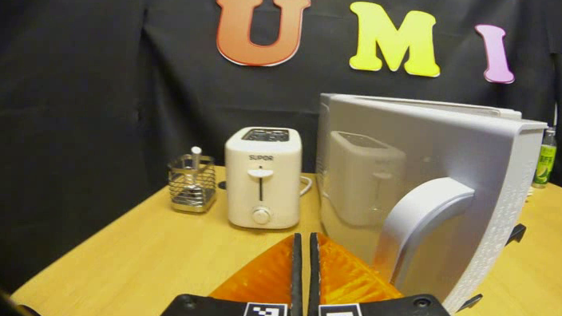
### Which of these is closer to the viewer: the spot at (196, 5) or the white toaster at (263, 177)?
white toaster at (263, 177)

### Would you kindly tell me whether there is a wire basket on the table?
Yes, there is a small metal wire basket on the table.

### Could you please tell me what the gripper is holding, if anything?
The gripper doesn't appear to be holding anything.

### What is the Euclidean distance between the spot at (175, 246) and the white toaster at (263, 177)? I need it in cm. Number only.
18.8

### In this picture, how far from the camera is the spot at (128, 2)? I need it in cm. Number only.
56.8

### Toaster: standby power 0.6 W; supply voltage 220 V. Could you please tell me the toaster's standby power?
The toaster's standby power is 0.6 W.

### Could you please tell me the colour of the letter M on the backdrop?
Yellow

